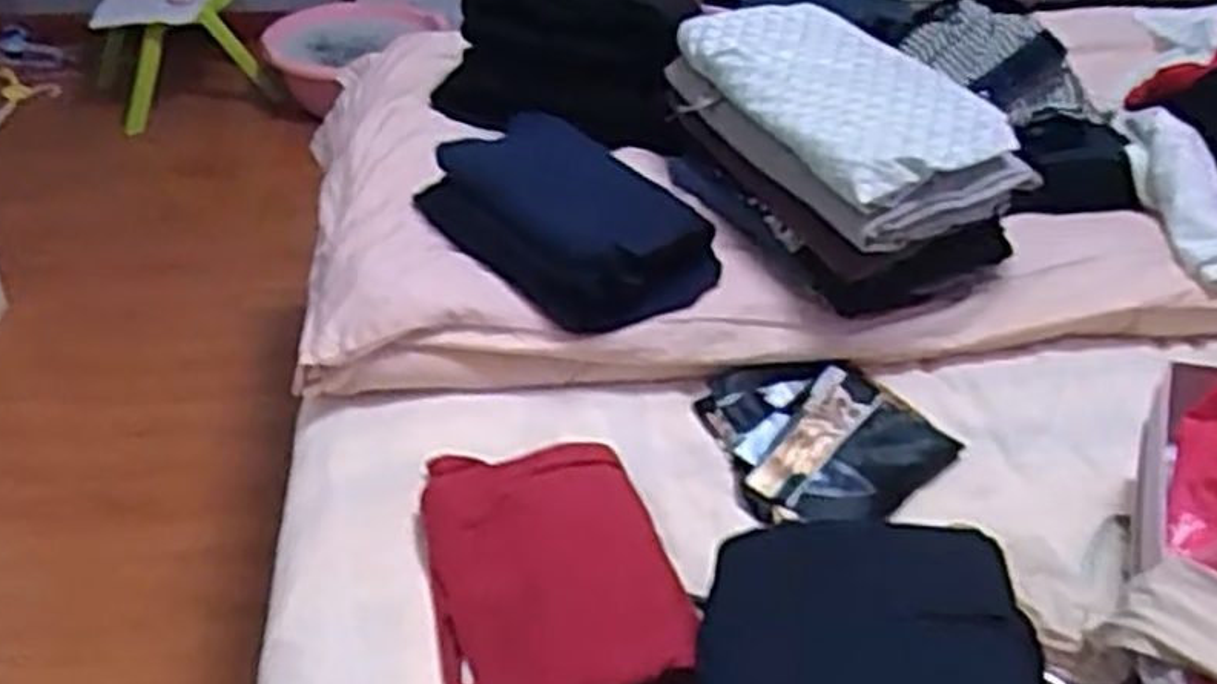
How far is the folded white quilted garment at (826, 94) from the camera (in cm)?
107.4
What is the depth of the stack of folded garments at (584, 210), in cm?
103.9
